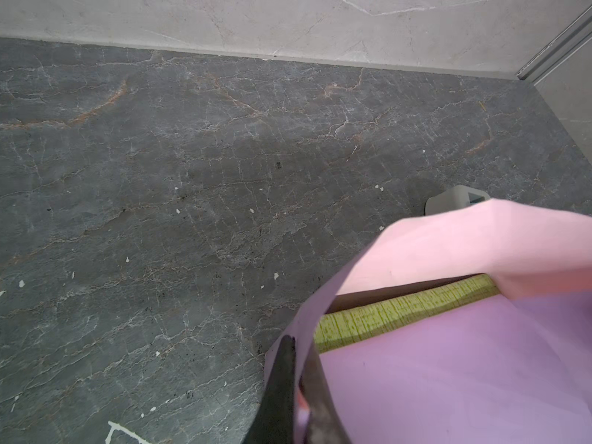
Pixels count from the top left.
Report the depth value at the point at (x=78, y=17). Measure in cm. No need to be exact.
It's 29 cm away.
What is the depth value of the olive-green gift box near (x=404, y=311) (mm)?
Its depth is about 124 mm.
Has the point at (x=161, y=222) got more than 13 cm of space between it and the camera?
Yes.
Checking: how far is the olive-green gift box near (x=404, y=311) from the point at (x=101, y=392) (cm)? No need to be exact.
I'd say 22 cm.
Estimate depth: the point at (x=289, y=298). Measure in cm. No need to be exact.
24 cm.
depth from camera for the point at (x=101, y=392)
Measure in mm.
Maybe 188 mm.
